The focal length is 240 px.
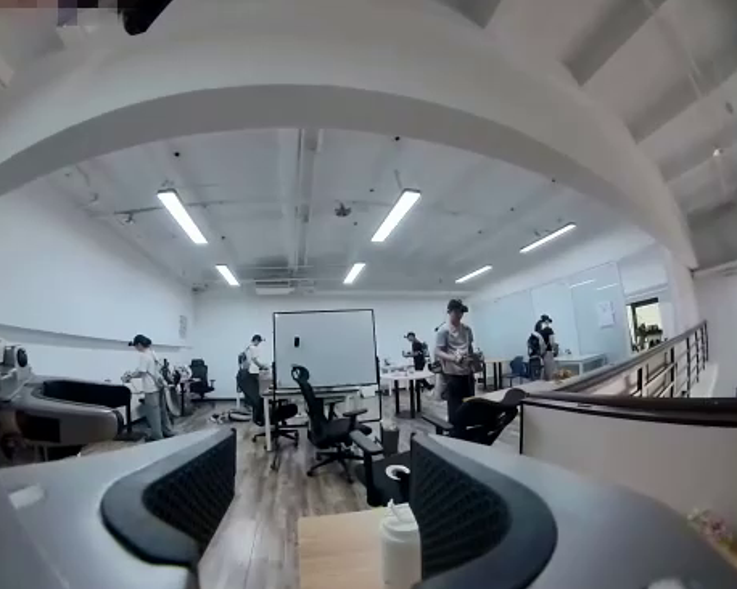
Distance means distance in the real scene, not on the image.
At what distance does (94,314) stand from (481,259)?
337.84 inches

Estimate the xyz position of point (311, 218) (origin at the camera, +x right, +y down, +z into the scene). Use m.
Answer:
(-0.976, -1.371, 4.160)

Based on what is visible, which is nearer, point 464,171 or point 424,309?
point 464,171

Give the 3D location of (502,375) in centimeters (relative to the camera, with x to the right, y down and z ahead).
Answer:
(341.6, 193.4, 568.8)

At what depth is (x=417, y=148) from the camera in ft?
10.327

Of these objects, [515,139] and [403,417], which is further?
[403,417]

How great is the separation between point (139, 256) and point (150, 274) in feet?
1.617

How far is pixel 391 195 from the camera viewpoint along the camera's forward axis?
4.081 meters

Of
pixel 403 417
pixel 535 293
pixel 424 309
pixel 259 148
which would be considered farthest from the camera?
pixel 424 309

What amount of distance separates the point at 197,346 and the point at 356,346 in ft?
15.540

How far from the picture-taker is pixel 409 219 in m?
4.803

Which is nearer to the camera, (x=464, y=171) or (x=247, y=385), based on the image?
(x=247, y=385)

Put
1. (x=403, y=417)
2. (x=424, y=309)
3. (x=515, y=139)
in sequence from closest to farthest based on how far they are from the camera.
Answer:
(x=515, y=139)
(x=403, y=417)
(x=424, y=309)

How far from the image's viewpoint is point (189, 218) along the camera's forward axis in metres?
2.356

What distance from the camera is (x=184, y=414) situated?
3744 millimetres

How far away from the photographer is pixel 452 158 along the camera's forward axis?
3375mm

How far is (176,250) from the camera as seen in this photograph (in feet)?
12.692

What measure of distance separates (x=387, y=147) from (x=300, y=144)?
46.56 inches

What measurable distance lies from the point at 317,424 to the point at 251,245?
12.874ft

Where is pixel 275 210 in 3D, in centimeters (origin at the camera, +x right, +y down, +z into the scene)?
(-145.9, -141.0, 369.1)

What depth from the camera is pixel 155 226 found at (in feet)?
9.918

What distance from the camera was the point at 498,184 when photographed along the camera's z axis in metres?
3.987

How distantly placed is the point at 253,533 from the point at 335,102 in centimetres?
249.8
